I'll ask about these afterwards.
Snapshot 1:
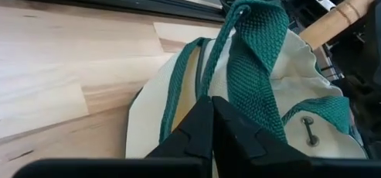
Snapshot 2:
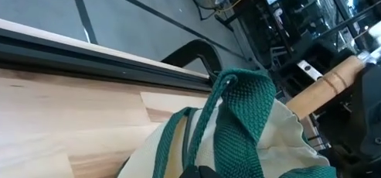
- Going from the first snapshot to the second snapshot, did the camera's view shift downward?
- No.
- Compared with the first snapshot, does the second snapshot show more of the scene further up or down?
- Up.
